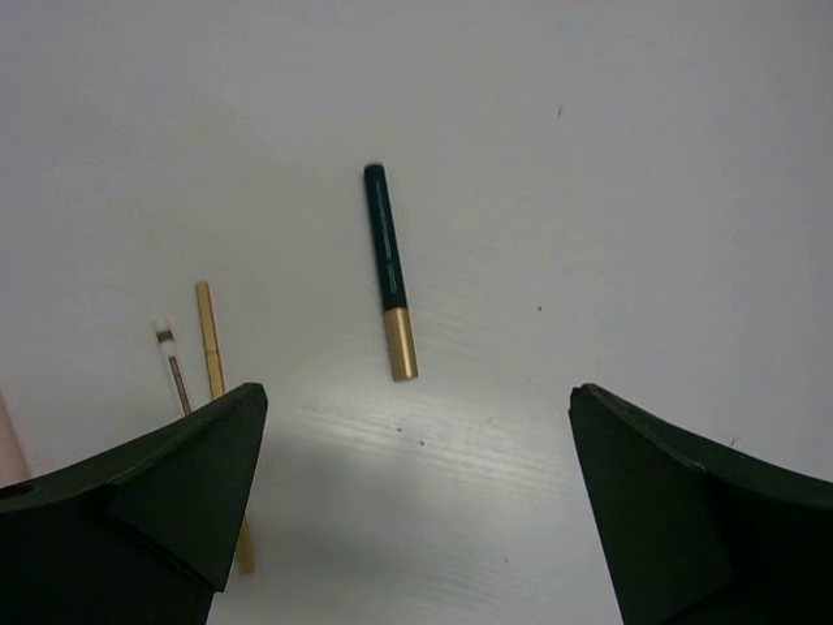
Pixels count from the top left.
what's the forward distance to the tan-gold stick @ x=203, y=293 from the fingertips along the approach axis
Tell me briefly. About 11.1 centimeters along the axis.
Determine whether the tan-gold stick @ x=203, y=293 is positioned to the right of the gripper in the frame. No
